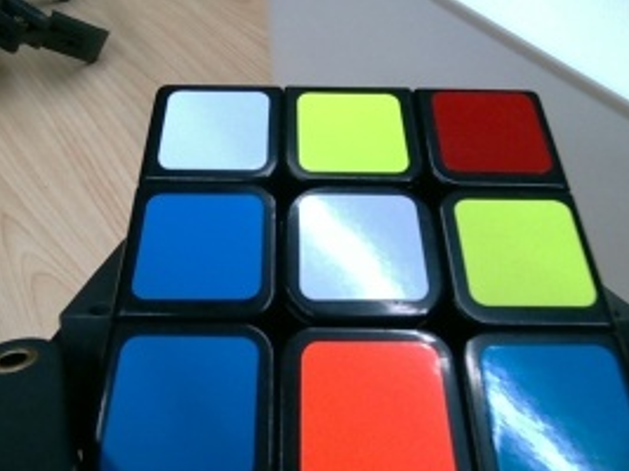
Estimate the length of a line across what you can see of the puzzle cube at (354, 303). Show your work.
True size ≈ 5.3 cm
Edges: (113, 301), (608, 307)
Size in pixels = √((608 − 113)² + (307 − 301)²) = 495 px
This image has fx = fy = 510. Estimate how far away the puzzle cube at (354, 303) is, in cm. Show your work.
Depth = focal length × true size ÷ size in pixels = 510 × 5.3 ÷ 495 = 5.5 cm
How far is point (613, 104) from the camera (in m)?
0.127
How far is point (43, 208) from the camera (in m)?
0.290
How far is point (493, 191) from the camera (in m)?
0.062
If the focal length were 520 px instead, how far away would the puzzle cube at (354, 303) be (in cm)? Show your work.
Depth = focal length × true size ÷ size in pixels = 520 × 5.3 ÷ 495 = 5.6 cm
